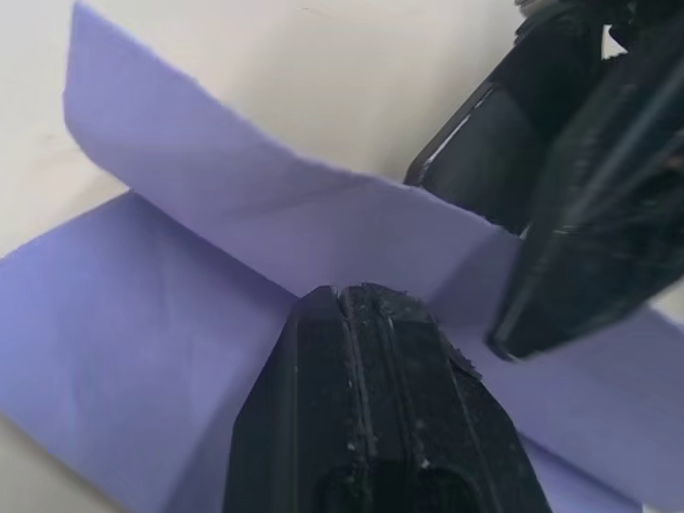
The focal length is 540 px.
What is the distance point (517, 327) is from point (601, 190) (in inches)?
0.85

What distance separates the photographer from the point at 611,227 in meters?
0.072

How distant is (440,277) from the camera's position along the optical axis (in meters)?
0.085

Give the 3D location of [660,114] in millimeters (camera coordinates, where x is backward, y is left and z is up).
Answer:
(-69, -40, 18)

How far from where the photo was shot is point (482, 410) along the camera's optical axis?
2.57 inches

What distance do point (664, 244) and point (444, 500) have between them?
0.045 m

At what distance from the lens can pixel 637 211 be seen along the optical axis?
0.235 ft

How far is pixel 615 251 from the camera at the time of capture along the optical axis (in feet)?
0.239

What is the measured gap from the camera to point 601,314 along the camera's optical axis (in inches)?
2.93

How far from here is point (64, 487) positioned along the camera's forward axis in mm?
83

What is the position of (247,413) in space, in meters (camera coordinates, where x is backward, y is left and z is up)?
(-0.068, 0.012, -0.020)

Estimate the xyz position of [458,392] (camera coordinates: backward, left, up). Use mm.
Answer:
(-64, -14, -16)

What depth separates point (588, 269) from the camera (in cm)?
7.3

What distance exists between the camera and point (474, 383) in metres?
0.069
